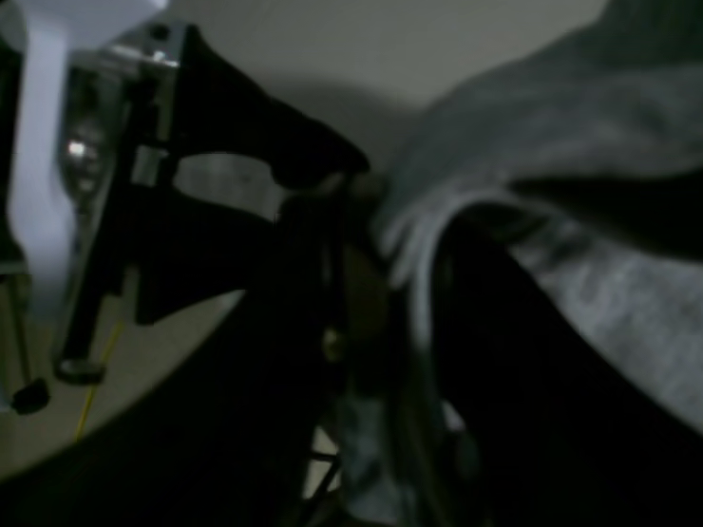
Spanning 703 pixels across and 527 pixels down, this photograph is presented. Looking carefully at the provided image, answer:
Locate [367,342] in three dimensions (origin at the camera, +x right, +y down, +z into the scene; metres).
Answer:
(0.003, 0.014, 0.093)

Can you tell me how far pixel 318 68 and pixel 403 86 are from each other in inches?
2.12

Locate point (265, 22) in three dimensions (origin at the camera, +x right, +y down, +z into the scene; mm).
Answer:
(-50, -144, 313)

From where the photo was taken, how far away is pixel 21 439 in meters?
1.40

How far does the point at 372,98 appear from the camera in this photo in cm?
28.3

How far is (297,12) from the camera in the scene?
30.4 cm

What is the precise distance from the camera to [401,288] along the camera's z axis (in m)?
0.09

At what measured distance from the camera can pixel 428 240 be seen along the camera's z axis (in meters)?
0.09

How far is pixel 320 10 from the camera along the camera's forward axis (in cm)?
29.8

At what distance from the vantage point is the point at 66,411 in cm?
135.3

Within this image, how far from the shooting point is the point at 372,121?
11.13 inches

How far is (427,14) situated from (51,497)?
0.28 m

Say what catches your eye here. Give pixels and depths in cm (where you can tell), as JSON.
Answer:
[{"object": "fabric", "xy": [398, 232], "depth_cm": 9.0}, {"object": "T-shirt", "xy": [701, 222]}]
